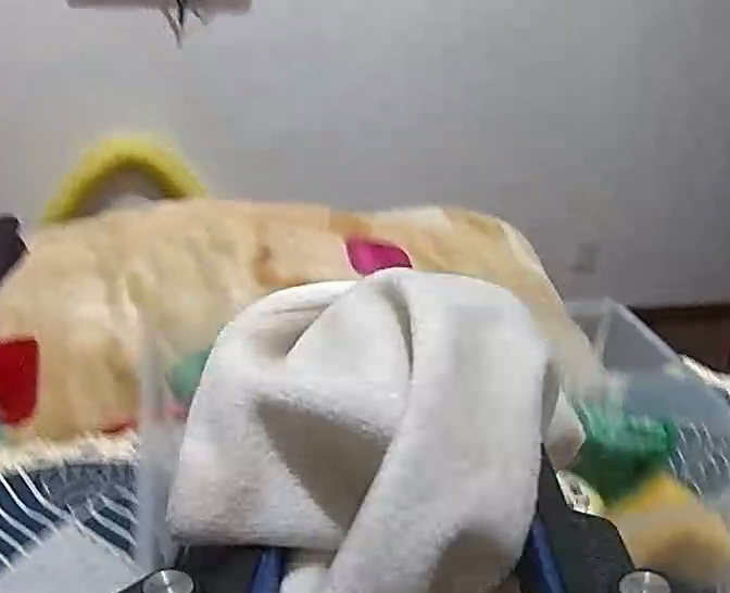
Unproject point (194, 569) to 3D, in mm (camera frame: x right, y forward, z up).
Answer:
(-24, 87, -38)

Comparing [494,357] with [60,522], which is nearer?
[494,357]

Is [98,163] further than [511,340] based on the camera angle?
Yes

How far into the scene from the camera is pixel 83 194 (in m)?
1.416

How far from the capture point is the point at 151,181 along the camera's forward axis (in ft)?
4.767

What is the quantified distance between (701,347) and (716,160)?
24.27 inches

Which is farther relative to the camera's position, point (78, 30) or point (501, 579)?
point (78, 30)

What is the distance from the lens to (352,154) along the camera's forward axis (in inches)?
62.44

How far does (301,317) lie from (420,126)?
1558 mm

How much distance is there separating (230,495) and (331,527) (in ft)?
0.048

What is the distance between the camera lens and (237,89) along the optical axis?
1.443 meters

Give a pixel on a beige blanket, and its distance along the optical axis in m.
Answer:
(247, 266), 0.735 m

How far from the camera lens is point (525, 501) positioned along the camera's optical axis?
8.8 centimetres

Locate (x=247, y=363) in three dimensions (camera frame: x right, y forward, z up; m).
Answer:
(-0.017, 0.096, -0.010)

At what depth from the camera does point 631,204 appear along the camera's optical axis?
6.169 ft

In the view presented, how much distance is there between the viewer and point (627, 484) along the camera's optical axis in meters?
0.269

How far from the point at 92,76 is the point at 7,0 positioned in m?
0.275

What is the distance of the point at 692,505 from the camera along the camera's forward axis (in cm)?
21.4

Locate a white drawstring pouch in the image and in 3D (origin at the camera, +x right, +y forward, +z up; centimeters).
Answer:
(377, 440), at (0.2, 8.6, -1.9)

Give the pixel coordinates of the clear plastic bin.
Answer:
(638, 451)
